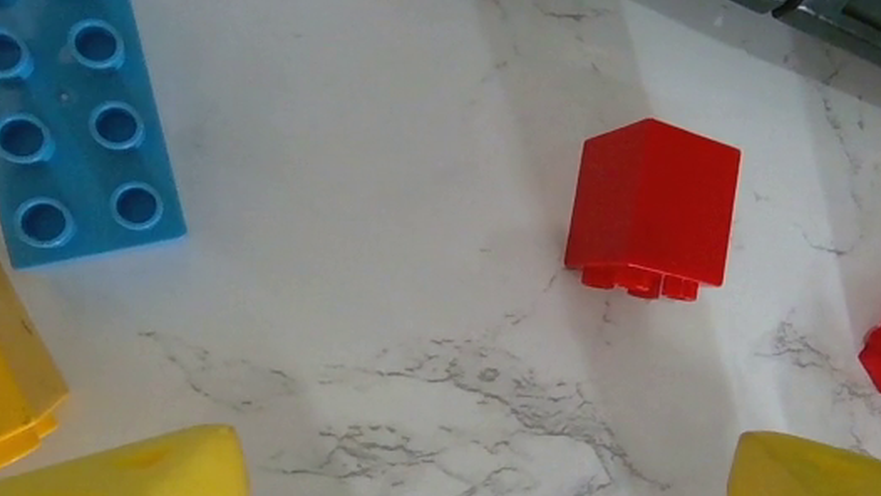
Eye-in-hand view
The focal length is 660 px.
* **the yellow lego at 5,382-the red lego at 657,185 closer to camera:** yellow lego
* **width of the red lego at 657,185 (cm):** 4.3
